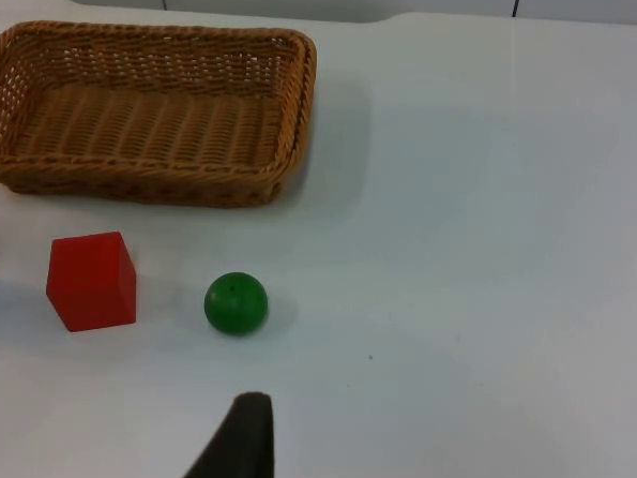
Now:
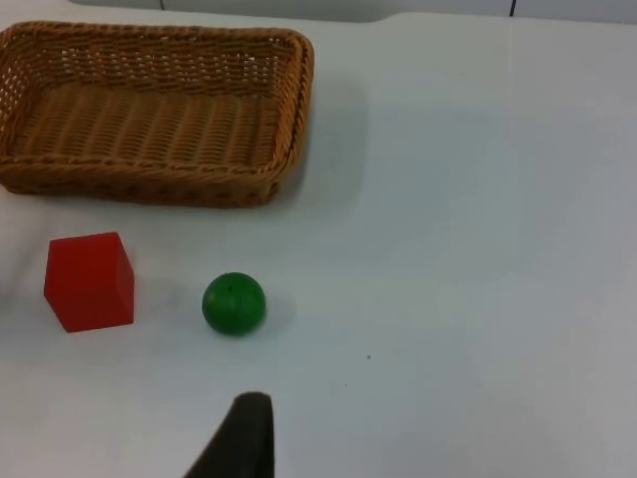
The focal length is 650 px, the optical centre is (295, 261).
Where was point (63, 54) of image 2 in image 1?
[66, 53]
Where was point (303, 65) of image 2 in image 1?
[306, 66]
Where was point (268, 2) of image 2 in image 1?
[270, 2]
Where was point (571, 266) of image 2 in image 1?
[572, 266]
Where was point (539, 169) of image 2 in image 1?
[540, 170]
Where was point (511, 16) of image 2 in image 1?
[513, 17]
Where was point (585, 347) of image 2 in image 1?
[586, 347]
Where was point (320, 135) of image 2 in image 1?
[322, 135]
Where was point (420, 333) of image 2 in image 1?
[421, 333]
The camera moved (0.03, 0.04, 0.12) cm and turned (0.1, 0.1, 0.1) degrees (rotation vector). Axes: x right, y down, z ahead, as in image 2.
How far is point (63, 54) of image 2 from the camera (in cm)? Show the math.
Same point in image 1: (66, 53)
Lens distortion: small
Without the rotation = (66, 53) rotated by (-0.1, -0.1, -0.1) degrees = (64, 55)
Shift in x = 64 - 63 = 1 px, too small to triangulate
Depth ≈ 62.4 cm
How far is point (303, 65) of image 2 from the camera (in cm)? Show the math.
Same point in image 1: (306, 66)
Lens distortion: small
Without the rotation = (306, 66) rotated by (-0.1, -0.1, -0.1) degrees = (305, 67)
Shift in x = 305 - 303 = 2 px, too small to triangulate
Depth ≈ 56.0 cm
